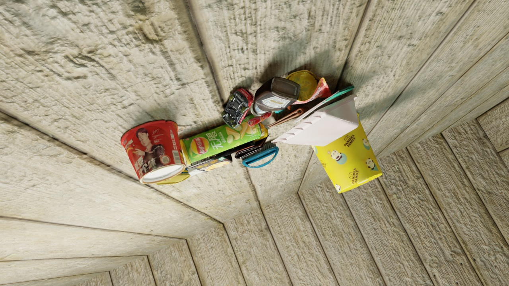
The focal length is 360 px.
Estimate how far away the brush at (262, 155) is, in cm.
132.6
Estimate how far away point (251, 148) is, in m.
1.139
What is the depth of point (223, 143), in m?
0.949
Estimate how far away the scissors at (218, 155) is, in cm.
104.9
